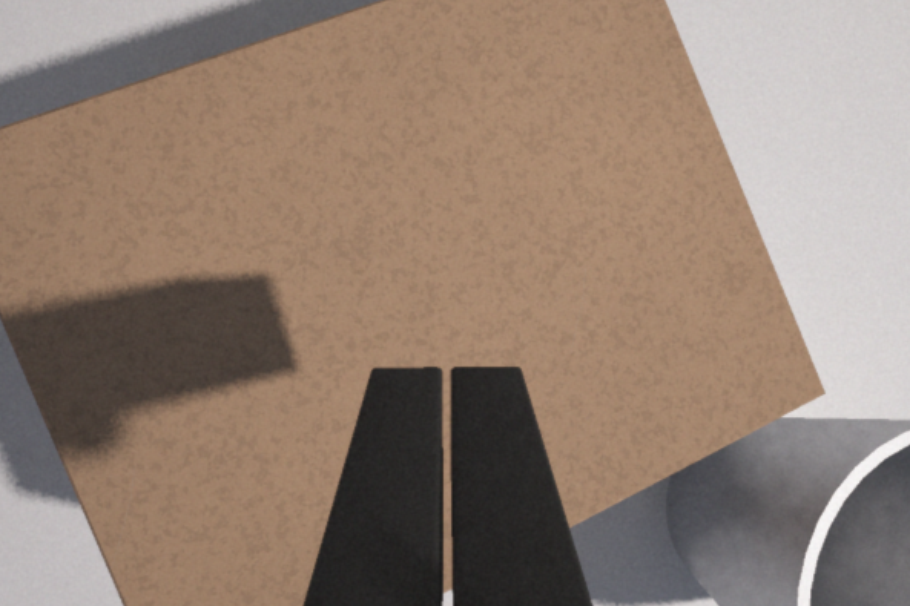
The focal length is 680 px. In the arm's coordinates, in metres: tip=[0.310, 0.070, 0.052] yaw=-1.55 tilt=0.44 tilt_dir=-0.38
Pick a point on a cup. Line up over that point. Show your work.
Cup: pixel (788, 507)
Going straight down, the gripper lands at: (403, 382)
Gap right in the image ≈ 0.100 m
Gap up in the image ≈ -0.037 m
Image right, in the arm's axes = (cos(yaw), sin(yaw)) = (cos(-1.55), sin(-1.55)) = (0.021, -1.000)
Image up, in the arm's axes = (-sin(yaw), cos(yaw)) = (1.000, 0.021)
Move = gap right · image right + gap up · image up = 0.100 · (0.021, -1.000) + (-0.037) · (1.000, 0.021) = (-0.035, -0.101) m
New position = tip + move = (0.310, 0.070) + (-0.035, -0.101) = (0.275, -0.031) m
Length of the move = √((-0.035)² + (-0.101)²) = 0.107 m
Lined up already (within 0.02 m)? 0.107 ≥ 0.02, so no
